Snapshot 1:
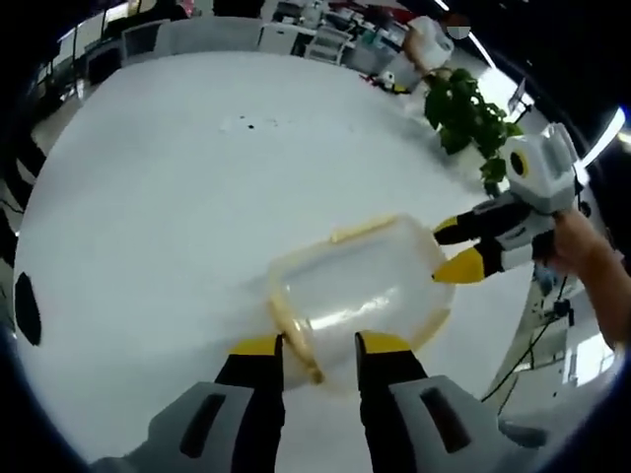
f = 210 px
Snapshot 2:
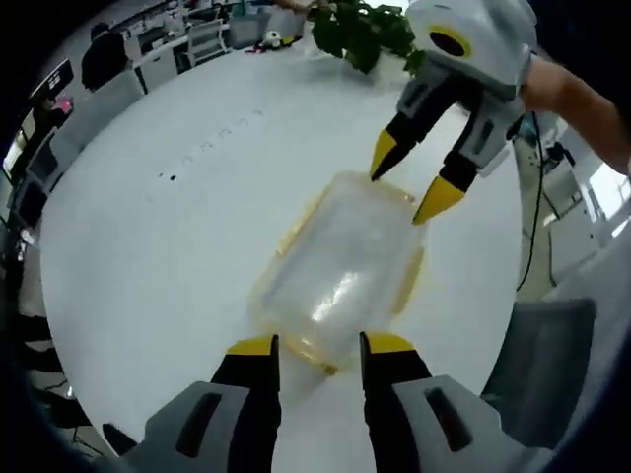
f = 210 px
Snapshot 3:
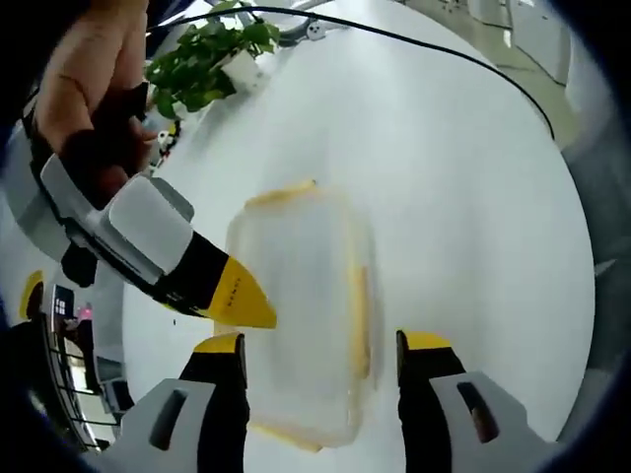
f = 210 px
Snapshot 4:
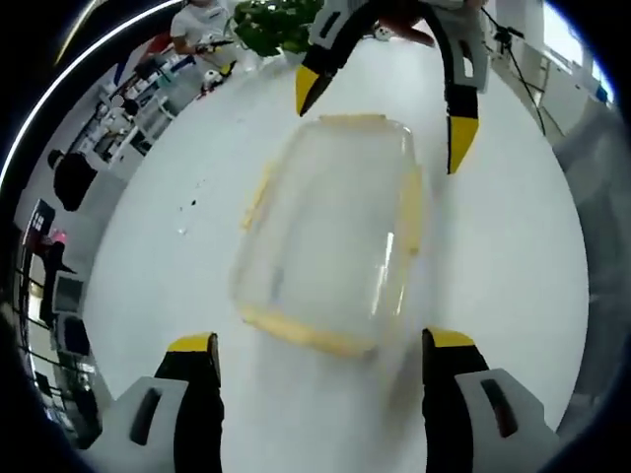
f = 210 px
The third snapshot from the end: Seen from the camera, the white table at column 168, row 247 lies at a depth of 9 inches.
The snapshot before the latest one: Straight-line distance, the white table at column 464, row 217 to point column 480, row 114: 5 inches.
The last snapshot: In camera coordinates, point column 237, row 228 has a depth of 9 inches.
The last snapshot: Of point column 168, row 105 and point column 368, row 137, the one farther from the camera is point column 168, row 105.
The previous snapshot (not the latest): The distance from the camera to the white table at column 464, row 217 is 6 inches.
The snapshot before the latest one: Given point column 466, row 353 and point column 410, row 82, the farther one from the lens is point column 410, row 82.
